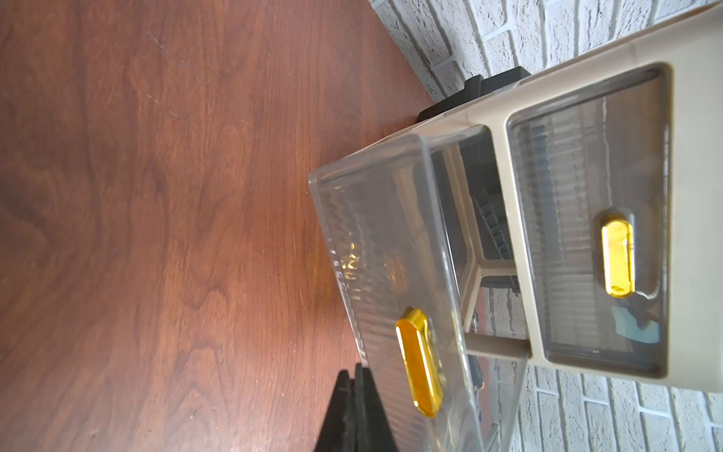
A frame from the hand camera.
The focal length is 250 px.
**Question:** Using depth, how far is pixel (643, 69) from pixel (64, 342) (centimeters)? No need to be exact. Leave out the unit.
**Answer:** 30

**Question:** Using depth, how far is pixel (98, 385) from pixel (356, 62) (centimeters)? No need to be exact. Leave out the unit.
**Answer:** 36

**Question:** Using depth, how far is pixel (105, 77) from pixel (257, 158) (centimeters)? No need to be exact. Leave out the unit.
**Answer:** 9

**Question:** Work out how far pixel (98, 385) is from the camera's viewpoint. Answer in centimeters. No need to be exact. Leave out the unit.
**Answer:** 12

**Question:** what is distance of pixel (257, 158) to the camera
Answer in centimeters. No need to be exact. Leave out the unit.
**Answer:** 20

